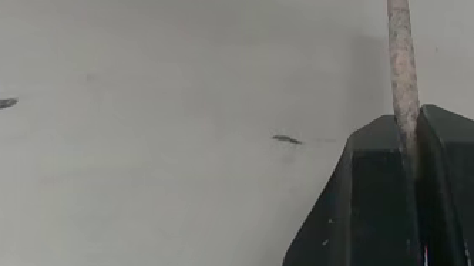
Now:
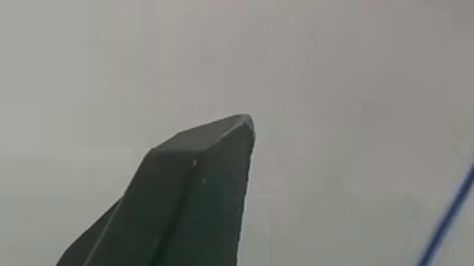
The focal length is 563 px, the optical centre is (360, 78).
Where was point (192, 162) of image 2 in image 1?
on the gripper
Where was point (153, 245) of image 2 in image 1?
on the gripper
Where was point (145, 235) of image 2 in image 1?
on the gripper
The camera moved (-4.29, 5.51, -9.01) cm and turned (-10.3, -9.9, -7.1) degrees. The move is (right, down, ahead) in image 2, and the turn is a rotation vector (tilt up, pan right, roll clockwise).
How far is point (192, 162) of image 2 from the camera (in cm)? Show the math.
Same point in image 1: it moves with the camera, so can't triangulate
Depth by eye ≈ 7.3 cm
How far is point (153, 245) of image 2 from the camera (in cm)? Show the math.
Same point in image 1: it moves with the camera, so can't triangulate
Depth by eye ≈ 6.1 cm
